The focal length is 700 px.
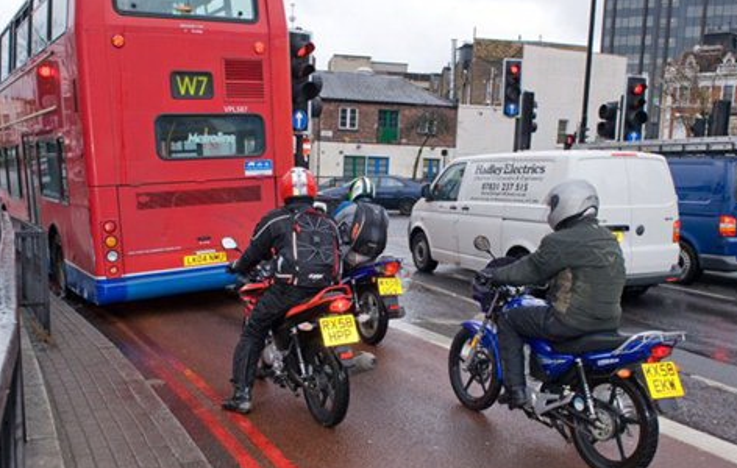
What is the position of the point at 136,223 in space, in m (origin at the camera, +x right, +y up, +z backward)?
(-2.72, 0.12, -8.22)

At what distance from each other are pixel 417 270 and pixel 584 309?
833cm

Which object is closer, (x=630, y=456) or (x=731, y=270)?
(x=630, y=456)

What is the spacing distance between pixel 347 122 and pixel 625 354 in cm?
4036

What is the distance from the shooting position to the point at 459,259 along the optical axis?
37.0 ft

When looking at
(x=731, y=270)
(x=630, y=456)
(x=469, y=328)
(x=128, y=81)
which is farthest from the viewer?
(x=731, y=270)

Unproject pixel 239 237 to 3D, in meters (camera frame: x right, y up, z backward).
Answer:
(-1.63, -0.05, -8.91)

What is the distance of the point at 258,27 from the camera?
8707 millimetres

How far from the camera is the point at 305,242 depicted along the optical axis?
503 centimetres

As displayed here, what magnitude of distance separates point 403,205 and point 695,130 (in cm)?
1110

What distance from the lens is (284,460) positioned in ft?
14.8

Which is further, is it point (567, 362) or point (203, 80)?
point (203, 80)

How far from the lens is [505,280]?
4580 mm

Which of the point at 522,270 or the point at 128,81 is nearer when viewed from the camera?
the point at 522,270

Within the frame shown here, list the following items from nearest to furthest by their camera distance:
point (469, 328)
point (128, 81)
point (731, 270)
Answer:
point (469, 328)
point (128, 81)
point (731, 270)

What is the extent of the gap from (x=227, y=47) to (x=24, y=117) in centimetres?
434

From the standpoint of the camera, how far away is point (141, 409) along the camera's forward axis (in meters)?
5.08

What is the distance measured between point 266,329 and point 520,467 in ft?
6.65

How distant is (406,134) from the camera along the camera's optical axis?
1775 inches

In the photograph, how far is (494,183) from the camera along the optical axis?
10302 mm

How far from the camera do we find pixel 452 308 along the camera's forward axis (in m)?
9.45

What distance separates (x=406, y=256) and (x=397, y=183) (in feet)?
47.6

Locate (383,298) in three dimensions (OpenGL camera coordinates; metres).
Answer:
(0.15, -0.67, -7.33)
